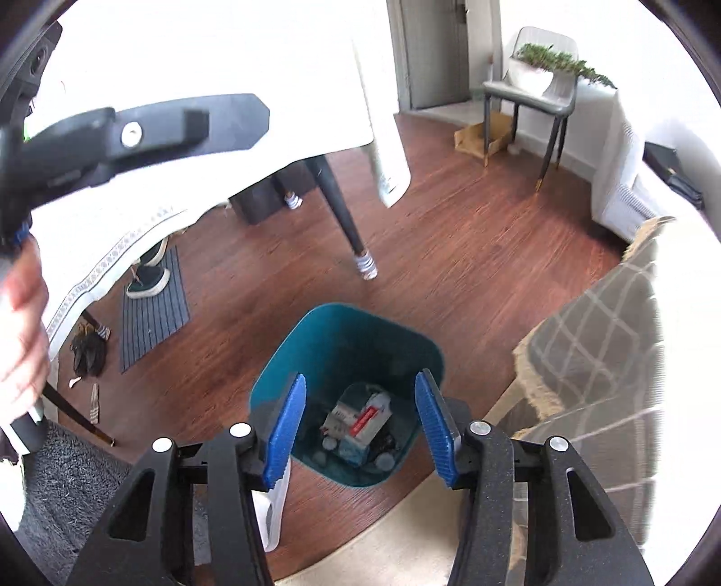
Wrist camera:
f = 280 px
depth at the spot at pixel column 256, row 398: 35.0 centimetres.
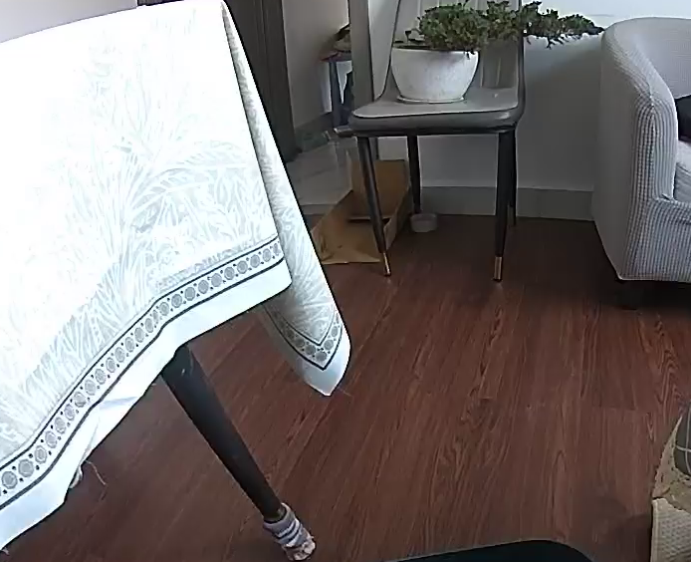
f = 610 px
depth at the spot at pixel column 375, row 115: 147.0 centimetres.
